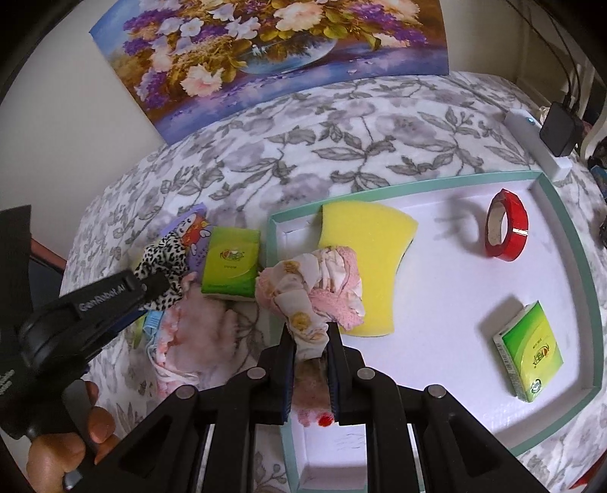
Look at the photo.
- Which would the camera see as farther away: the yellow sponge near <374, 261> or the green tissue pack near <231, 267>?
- the green tissue pack
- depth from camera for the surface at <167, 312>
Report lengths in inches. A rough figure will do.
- Estimated at 8 inches.
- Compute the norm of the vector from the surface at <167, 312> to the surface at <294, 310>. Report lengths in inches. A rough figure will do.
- 6 inches or so.
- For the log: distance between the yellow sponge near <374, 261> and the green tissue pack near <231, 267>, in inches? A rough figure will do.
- Close to 5 inches.
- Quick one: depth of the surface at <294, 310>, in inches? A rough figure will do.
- I'd estimate 4 inches.
